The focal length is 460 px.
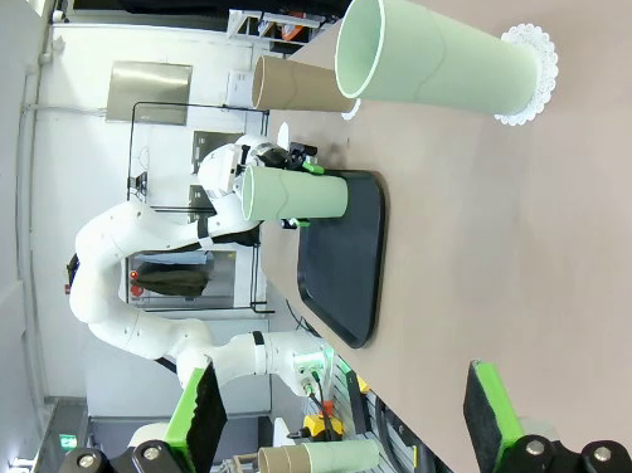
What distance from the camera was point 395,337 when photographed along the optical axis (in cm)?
57.8

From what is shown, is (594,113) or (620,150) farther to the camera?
(594,113)

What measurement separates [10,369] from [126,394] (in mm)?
1319

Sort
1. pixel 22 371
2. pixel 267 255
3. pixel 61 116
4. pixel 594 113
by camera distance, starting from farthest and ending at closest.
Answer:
pixel 61 116, pixel 22 371, pixel 267 255, pixel 594 113

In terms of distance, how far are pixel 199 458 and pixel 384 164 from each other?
21.61 inches

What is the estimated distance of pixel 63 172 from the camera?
12.843 ft

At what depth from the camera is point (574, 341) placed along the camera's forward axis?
310 mm

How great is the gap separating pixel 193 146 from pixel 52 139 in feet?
4.668

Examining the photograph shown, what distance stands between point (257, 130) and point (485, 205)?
4225 millimetres

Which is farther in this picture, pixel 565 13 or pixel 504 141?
pixel 504 141

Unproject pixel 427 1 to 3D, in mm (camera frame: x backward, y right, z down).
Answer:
(-514, 138, -297)

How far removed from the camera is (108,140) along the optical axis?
158.46 inches

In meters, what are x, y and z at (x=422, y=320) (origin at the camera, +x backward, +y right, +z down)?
(-0.521, 0.125, 0.098)

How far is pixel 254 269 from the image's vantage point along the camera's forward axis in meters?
4.668

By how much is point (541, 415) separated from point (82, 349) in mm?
4676

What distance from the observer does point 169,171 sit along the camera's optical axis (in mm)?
4239

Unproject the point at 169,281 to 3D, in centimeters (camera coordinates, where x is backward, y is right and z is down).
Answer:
(-409.6, -136.5, 40.9)

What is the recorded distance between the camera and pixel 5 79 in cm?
294.0

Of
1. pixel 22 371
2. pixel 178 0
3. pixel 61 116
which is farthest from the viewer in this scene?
pixel 61 116

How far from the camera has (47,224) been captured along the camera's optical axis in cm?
390.5

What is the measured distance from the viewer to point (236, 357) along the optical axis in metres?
1.108

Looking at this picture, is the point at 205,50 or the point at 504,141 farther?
the point at 205,50

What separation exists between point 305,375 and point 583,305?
92.8cm
